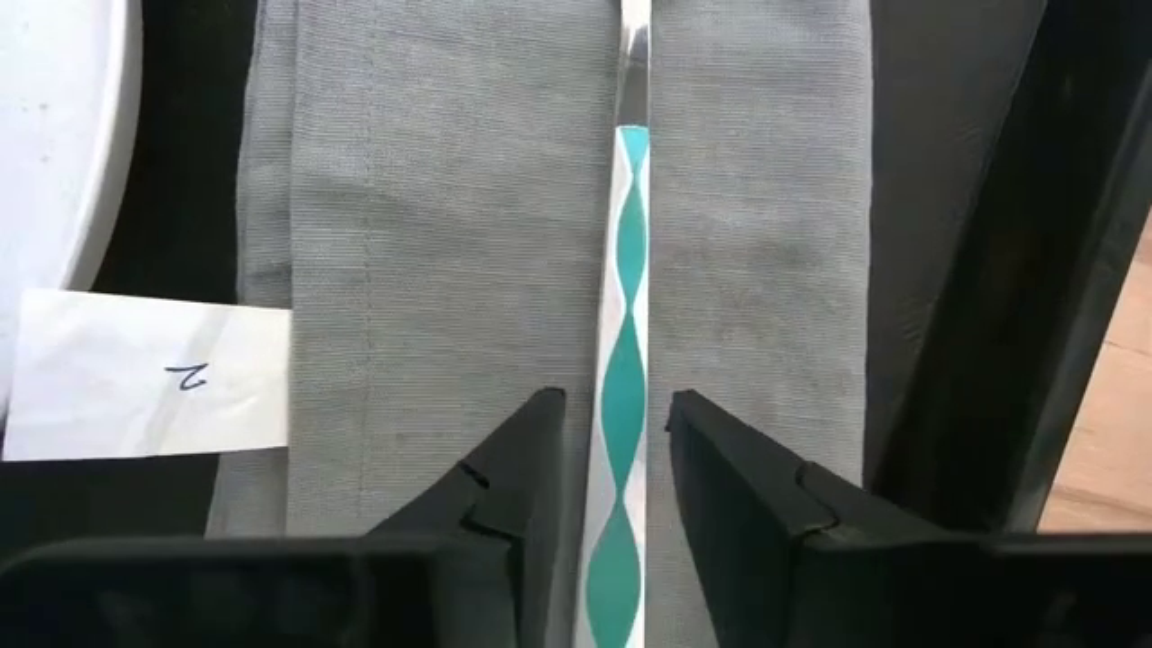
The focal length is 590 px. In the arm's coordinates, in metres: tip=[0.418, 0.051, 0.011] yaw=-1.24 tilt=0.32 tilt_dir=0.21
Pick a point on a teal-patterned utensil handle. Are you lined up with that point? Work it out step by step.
Teal-patterned utensil handle: at (618, 389)
Spot straight below the gripper: (626, 416)
Error right in the image ~ -0.002 m
Error up in the image ~ 0.005 m
Image right, in the arm's axes = (cos(yaw), sin(yaw)) = (cos(-1.24), sin(-1.24)) = (0.325, -0.946)
Image up, in the arm's axes = (-sin(yaw), cos(yaw)) = (0.946, 0.325)
Move = error right * image right + error up * image up = -0.002 * (0.325, -0.946) + 0.005 * (0.946, 0.325) = (0.004, 0.004) m
Target = tip + move = (0.418, 0.051) + (0.004, 0.004) = (0.422, 0.055) m
Length of the move = sqrt(0.004**2 + 0.004**2) = 0.006 m
Lined up (within 0.02 m)? 0.006 < 0.02, so yes
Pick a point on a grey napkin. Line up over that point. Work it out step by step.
Grey napkin: at (441, 234)
Spot straight below the gripper: (626, 416)
Error right in the image ~ -0.036 m
Error up in the image ~ 0.034 m
Image right, in the arm's axes = (cos(yaw), sin(yaw)) = (cos(-1.24), sin(-1.24)) = (0.325, -0.946)
Image up, in the arm's axes = (-sin(yaw), cos(yaw)) = (0.946, 0.325)
Move = error right * image right + error up * image up = -0.036 * (0.325, -0.946) + 0.034 * (0.946, 0.325) = (0.020, 0.045) m
Target = tip + move = (0.418, 0.051) + (0.020, 0.045) = (0.438, 0.096) m
Length of the move = sqrt(0.020**2 + 0.045**2) = 0.049 m
Lined up before the move (within 0.02 m)? 0.049 >= 0.02, so no
